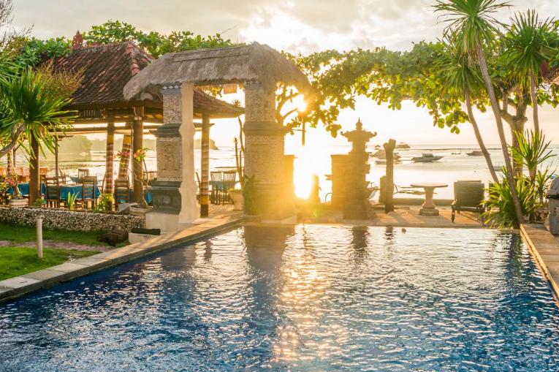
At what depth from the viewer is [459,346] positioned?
522 centimetres

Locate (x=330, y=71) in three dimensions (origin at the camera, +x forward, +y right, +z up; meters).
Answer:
(18.73, 1.96, 4.40)

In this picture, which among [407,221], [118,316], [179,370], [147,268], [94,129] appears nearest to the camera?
[179,370]

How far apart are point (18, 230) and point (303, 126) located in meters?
10.8

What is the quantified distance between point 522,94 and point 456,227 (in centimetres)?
643

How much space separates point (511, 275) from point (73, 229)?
10.7m

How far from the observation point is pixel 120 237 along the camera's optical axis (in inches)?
446

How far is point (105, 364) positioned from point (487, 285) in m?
5.38

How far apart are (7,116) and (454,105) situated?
47.8 feet

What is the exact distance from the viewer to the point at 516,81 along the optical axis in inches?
617

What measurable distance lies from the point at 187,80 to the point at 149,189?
3.01 meters

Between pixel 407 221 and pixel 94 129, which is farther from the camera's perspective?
pixel 94 129

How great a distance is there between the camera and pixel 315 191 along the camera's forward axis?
18.8 m

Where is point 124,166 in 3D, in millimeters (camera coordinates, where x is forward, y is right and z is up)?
(16352, -5014, 655)

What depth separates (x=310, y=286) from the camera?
7564mm

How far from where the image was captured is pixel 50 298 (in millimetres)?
7332

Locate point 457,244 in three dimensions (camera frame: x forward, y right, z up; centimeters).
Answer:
(1045, 378, -124)

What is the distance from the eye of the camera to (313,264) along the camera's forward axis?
8890mm

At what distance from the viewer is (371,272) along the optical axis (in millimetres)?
8298

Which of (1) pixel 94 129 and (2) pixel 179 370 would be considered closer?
(2) pixel 179 370

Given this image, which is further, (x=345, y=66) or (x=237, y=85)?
(x=345, y=66)

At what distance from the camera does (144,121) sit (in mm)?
17383

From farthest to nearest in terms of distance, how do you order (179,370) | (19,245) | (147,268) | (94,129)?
1. (94,129)
2. (19,245)
3. (147,268)
4. (179,370)
